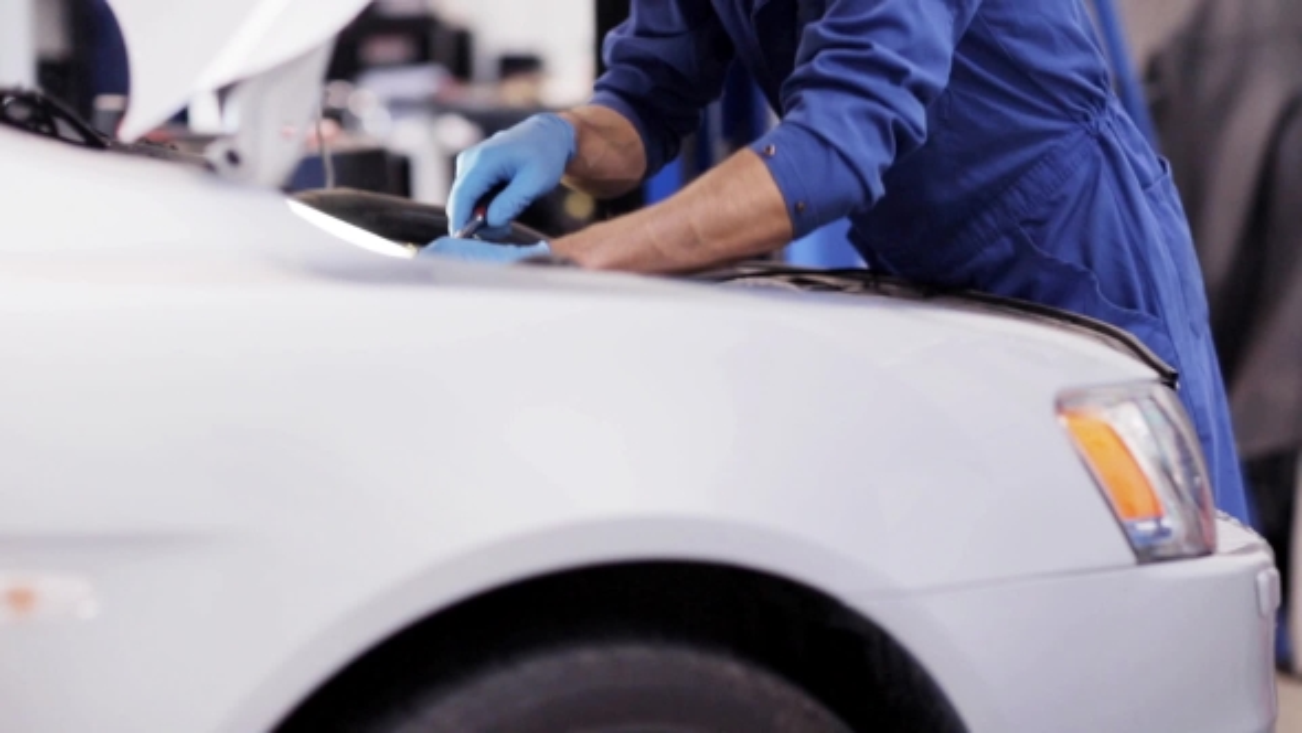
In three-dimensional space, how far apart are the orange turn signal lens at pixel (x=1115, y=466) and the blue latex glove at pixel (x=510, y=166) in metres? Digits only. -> 1.00
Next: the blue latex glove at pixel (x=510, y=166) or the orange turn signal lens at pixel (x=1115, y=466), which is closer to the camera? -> orange turn signal lens
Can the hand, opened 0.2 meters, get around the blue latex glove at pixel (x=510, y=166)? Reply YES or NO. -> YES.
